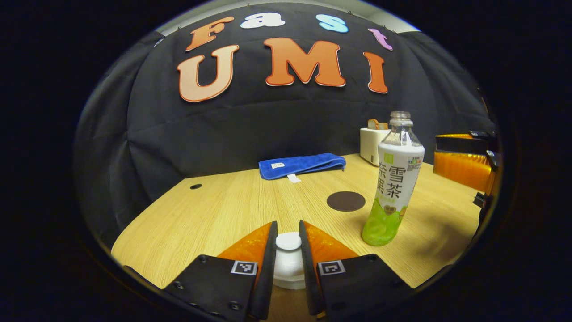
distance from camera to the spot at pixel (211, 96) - 51.2 cm.
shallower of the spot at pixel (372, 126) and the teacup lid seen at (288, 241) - The teacup lid seen at (288, 241).
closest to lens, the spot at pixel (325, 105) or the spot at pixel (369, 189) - The spot at pixel (369, 189).
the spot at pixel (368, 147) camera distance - 54.6 cm.
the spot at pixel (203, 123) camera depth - 55.2 cm.
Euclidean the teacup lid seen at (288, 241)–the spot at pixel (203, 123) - 64.7 cm.
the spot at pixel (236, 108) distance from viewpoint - 55.8 cm.
